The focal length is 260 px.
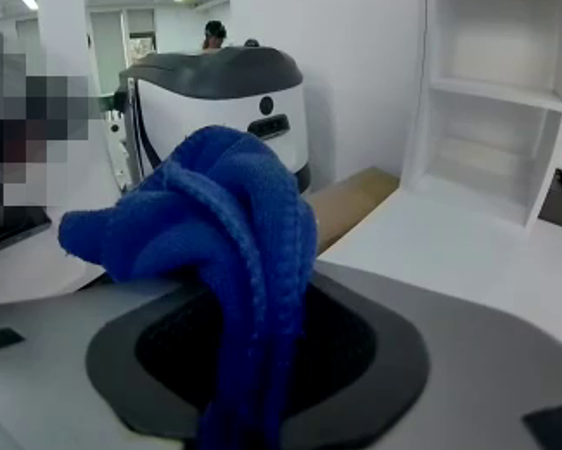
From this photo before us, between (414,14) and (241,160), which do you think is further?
(414,14)

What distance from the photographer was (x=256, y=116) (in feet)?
2.147

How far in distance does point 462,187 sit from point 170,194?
2.204 ft

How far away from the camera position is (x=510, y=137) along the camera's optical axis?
0.524 meters

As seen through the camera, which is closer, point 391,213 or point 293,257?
point 293,257

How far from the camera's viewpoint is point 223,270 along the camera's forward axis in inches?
3.45

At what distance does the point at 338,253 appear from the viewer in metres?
0.452

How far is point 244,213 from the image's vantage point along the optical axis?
0.305 ft

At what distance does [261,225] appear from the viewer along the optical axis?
0.292 ft

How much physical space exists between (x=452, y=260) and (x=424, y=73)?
35.2cm

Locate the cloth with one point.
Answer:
[215, 225]

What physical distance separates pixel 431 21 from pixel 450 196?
37.7cm

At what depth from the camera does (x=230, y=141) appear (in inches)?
4.34

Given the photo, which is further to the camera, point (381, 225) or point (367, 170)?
point (367, 170)

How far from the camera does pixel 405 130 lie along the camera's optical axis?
73.2 cm

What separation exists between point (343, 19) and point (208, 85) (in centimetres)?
54.5

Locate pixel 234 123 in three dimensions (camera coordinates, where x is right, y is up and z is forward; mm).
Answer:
(-119, 251, 618)

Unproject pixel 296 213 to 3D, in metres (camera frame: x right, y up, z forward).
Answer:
(0.005, 0.004, 0.093)
